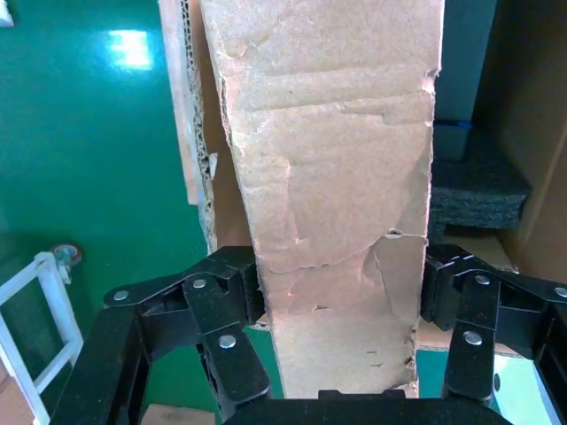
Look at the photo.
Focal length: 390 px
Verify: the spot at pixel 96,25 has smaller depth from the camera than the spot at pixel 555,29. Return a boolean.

false

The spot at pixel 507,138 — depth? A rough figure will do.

456 mm

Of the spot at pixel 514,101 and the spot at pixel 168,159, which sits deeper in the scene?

the spot at pixel 168,159

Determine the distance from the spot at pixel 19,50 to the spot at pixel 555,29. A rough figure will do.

1376 mm

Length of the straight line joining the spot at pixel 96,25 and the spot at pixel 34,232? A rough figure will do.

887 mm

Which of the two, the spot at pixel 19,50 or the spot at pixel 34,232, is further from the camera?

the spot at pixel 34,232

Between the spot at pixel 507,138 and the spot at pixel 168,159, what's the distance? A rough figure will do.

1069 mm

